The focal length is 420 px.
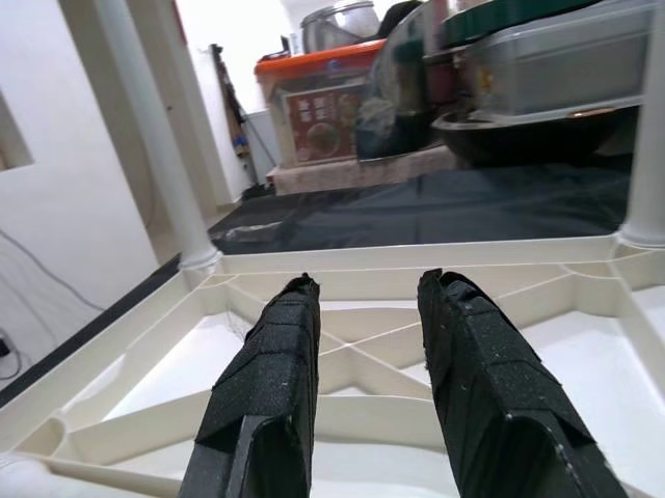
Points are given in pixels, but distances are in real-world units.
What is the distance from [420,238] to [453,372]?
20.93 inches

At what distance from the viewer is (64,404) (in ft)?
1.203

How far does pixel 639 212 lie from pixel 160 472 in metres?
0.428

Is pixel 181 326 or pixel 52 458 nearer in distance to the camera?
pixel 52 458

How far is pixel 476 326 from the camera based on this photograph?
0.076 meters

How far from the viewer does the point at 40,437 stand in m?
0.291

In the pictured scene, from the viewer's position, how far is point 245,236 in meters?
0.722

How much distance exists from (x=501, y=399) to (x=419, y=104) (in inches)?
47.91

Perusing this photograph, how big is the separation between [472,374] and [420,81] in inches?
47.64

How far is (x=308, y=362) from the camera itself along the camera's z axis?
73 mm

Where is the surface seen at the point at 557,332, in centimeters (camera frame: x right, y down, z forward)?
(17.5, 7.0, 34.0)

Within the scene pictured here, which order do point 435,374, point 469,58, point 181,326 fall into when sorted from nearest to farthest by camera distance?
point 435,374
point 181,326
point 469,58

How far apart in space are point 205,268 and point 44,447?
0.890 feet

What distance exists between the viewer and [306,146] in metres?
1.226

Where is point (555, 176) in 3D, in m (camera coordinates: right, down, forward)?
(0.373, -0.115, 0.731)

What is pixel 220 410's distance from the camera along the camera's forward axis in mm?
64

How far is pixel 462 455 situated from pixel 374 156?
1146 millimetres

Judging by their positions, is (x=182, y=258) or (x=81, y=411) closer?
(x=81, y=411)

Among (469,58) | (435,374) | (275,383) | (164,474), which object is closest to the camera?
(275,383)

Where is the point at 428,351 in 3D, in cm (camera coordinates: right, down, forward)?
(2.1, 2.5, 9.9)

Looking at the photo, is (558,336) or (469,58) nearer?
(558,336)

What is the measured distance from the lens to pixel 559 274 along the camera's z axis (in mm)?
376

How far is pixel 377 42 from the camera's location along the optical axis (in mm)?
1095
